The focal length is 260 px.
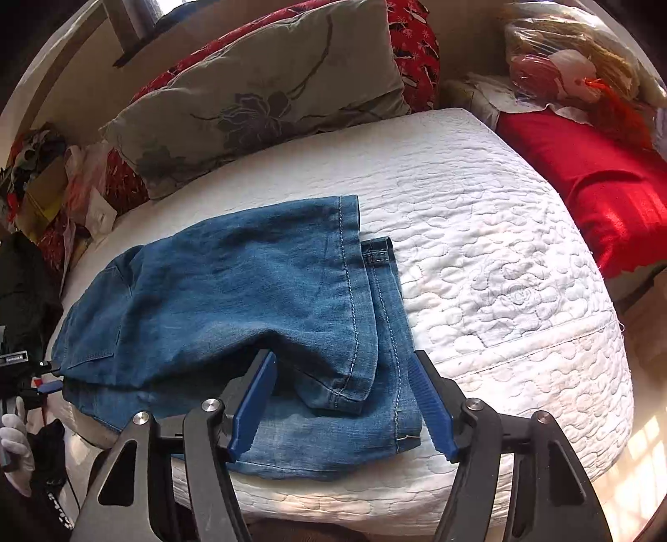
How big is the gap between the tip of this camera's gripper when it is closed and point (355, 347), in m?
0.03

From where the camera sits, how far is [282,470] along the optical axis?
0.14 metres

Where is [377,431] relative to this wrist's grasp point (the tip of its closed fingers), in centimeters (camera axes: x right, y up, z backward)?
(2.1, -5.0, -0.4)

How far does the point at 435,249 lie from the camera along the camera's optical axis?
0.23 metres

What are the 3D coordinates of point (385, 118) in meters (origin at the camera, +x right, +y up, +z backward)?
(0.091, 0.331, -0.423)

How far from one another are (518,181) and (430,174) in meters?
0.12

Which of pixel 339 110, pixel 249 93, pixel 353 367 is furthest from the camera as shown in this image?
pixel 339 110

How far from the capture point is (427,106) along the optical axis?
1.519 ft

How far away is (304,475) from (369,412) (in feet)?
0.22

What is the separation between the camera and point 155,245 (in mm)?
244

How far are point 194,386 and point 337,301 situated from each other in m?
0.15

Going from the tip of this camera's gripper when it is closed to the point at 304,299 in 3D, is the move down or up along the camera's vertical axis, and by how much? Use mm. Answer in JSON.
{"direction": "up", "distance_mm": 25}

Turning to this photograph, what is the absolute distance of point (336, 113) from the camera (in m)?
0.41

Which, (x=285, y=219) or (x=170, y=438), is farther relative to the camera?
(x=285, y=219)

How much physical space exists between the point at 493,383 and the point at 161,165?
702 mm

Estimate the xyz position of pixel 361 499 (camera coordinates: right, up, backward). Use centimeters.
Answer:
(1.6, -15.5, -13.7)

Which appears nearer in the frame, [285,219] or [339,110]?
[285,219]

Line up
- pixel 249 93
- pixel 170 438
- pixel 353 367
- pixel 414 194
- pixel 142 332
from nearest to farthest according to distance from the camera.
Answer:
pixel 170 438 → pixel 353 367 → pixel 142 332 → pixel 414 194 → pixel 249 93

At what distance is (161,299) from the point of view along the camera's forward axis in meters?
0.22

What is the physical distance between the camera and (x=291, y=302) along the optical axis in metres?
0.20

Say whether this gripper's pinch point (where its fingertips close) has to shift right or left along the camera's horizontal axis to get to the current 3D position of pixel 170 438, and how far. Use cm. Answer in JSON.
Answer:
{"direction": "left", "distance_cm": 5.6}

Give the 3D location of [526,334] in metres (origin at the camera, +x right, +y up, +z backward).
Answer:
(0.156, -0.041, -0.169)

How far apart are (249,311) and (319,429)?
0.11 metres

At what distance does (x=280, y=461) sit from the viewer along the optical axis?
0.14 metres

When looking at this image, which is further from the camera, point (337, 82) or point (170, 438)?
point (337, 82)

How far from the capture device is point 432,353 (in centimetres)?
18.6

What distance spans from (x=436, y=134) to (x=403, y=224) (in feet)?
0.75
